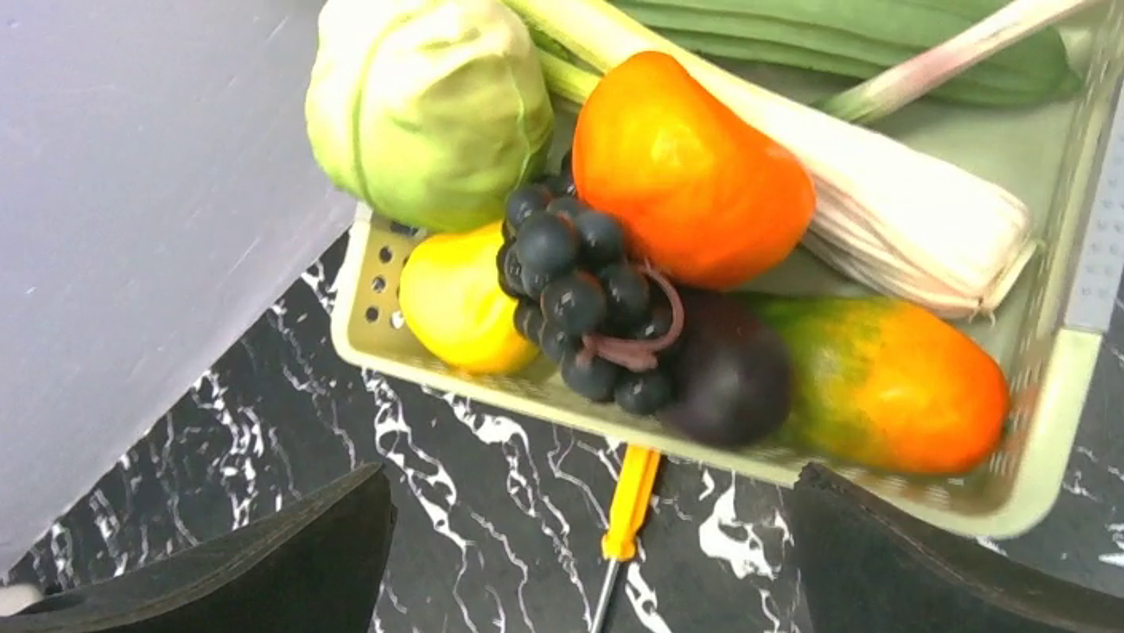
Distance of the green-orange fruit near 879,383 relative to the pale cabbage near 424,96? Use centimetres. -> 18.4 cm
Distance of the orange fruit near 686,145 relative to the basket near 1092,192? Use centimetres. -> 12.0 cm
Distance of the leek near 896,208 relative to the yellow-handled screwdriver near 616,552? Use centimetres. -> 19.1 cm
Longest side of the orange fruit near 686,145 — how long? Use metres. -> 0.081 m
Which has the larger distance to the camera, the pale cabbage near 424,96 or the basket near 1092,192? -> The pale cabbage
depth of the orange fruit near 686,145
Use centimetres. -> 20.0 cm
